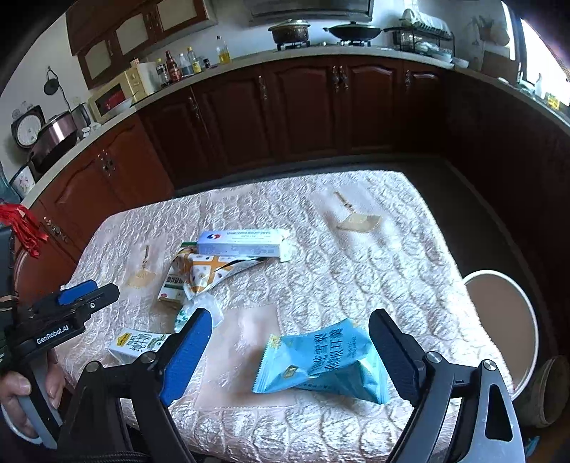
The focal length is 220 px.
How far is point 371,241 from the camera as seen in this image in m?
0.29

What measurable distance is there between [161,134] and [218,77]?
19.85 inches

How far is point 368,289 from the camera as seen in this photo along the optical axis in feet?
0.81

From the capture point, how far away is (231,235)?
0.29 meters

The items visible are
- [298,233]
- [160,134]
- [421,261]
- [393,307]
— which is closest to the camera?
[393,307]

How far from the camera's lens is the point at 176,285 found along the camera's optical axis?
0.881 ft

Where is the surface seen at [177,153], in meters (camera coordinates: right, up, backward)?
(-0.702, 0.633, -1.191)

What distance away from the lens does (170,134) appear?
1.07 meters

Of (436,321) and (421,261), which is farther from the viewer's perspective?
(421,261)

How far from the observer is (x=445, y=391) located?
4.6cm

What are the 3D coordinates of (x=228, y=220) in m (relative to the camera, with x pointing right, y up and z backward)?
(-0.101, 0.054, -0.372)

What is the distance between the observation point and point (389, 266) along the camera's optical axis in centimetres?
25.7

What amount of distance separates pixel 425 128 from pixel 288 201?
4.621 ft

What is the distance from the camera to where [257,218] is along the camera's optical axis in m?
0.36

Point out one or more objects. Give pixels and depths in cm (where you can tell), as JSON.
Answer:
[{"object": "carton", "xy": [135, 342], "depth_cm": 20.2}, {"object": "blue snack bag", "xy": [321, 363], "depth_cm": 16.6}, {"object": "round white stool", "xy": [506, 321]}]

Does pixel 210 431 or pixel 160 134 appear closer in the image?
pixel 210 431

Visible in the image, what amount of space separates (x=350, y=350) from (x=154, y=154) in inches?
59.10

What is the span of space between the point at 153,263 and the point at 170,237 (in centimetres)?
6.0
